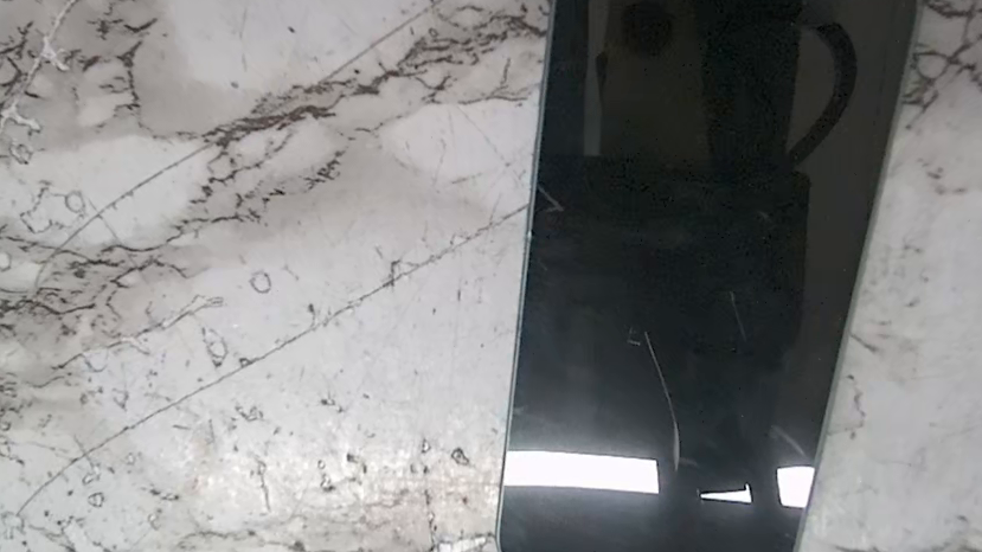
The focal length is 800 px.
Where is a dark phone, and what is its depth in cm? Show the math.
Pixel: (732, 46)
Edge pixels: (529, 228), (853, 295)
Span in the image = √((853 - 529)² + (295 - 228)²) = 331 px
Real span ≈ 7.0 cm
Depth = focal length · real span / span in the image = 800 · 7.0 / 331 = 16.9 cm
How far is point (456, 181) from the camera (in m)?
0.187
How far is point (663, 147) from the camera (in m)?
0.168
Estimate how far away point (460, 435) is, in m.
0.203
